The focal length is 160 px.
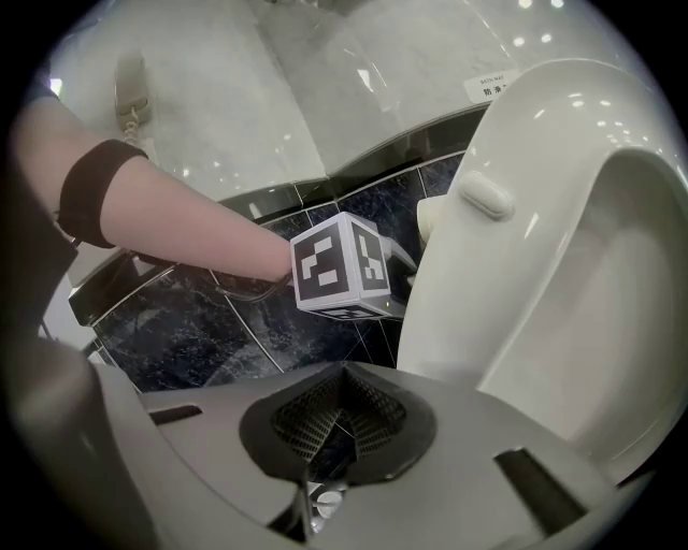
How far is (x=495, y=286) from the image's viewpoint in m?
0.07

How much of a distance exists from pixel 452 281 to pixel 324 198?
38.1cm

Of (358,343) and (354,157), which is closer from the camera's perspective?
(354,157)

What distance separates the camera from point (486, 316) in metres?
0.07

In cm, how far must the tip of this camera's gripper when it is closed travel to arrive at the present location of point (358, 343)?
42.3

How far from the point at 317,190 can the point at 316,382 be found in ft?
1.32

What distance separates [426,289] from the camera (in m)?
0.11

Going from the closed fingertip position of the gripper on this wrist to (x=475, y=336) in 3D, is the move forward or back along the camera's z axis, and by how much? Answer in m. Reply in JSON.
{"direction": "back", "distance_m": 0.029}

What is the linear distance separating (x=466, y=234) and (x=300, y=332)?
353mm

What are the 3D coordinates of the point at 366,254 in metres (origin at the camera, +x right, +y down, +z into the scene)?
(0.018, -0.019, 0.137)

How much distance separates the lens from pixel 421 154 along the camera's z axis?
0.24 metres

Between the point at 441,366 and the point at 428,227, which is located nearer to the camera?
the point at 441,366

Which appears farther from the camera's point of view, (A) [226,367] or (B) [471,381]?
(A) [226,367]

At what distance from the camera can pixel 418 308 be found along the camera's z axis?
4.59 inches

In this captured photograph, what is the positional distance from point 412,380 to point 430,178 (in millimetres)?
321

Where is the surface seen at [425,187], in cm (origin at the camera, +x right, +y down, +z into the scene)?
(15.2, -17.0, 26.9)

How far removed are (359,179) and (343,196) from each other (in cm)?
6.7

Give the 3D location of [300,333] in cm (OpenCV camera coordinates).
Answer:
(-10.2, 13.1, 34.9)

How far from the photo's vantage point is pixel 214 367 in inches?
8.57

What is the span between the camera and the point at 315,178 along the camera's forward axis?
37.3 cm

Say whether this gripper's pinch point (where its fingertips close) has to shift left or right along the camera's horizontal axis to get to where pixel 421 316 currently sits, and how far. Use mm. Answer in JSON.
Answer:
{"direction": "right", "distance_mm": 64}

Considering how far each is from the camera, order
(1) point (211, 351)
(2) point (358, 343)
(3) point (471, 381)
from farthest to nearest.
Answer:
1. (2) point (358, 343)
2. (1) point (211, 351)
3. (3) point (471, 381)

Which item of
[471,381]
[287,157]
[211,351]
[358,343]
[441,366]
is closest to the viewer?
[471,381]

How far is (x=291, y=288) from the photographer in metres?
0.34

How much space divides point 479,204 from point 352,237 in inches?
3.56

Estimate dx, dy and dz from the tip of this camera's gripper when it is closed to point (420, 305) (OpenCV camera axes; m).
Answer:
(0.064, -0.031, 0.008)

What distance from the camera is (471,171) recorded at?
0.07m
